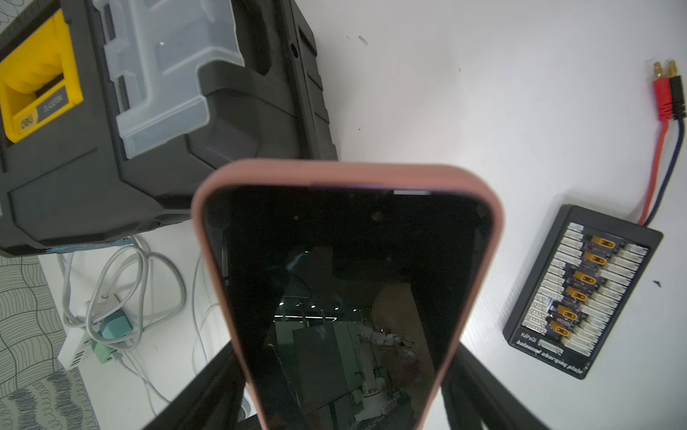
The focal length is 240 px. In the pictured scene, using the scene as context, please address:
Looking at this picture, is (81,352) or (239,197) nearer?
(239,197)

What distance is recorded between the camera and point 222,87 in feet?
0.470

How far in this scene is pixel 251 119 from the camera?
157 mm

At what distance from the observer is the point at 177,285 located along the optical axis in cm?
42.4

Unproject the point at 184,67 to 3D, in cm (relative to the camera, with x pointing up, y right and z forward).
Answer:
(8.3, -9.6, 14.7)

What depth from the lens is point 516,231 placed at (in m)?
0.253

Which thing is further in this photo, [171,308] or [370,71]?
[171,308]

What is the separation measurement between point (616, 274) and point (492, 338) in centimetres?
12.1

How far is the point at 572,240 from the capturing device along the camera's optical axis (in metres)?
0.224

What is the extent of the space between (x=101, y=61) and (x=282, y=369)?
0.229m

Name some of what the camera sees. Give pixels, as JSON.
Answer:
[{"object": "phone", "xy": [346, 279]}]

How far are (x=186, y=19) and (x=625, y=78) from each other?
14.28 inches

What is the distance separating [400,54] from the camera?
280 mm

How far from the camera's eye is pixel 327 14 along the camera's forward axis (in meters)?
0.306

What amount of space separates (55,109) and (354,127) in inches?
10.69

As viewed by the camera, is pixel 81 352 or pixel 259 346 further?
pixel 81 352

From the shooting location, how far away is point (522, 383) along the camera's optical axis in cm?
26.0

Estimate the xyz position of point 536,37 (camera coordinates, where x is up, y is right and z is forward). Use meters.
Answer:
(0.162, 0.196, 0.239)
